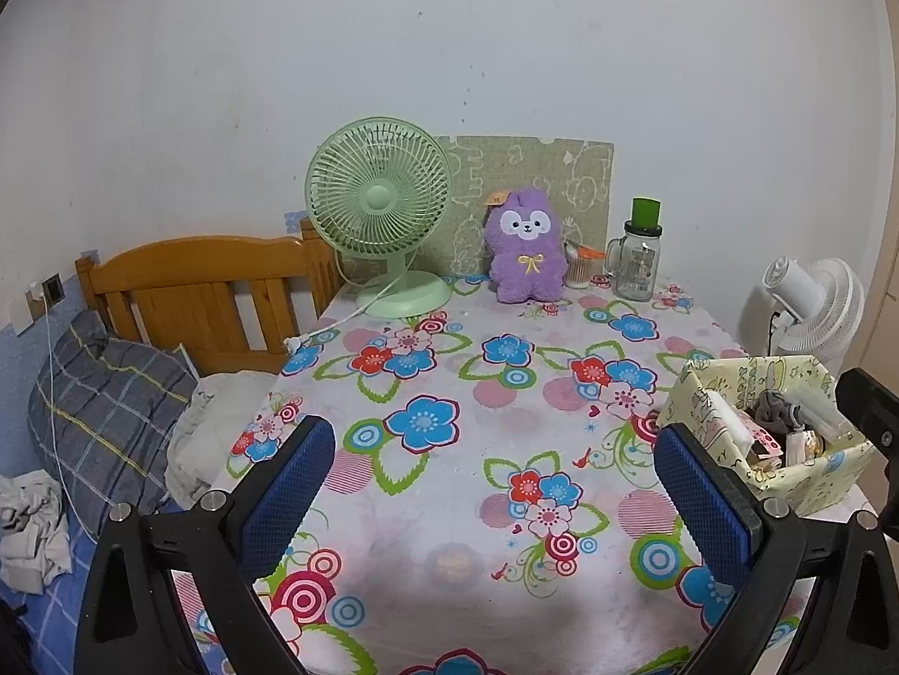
After rotating the image 360 degrees, does the green lid appear to the left of the green desk fan?
No.
If a cursor that belongs on the green desk fan sat on the purple plush toy instead, which way would it be off, left or right?
Right.
Is the green lid closer to the image's left edge than to its right edge?
No.
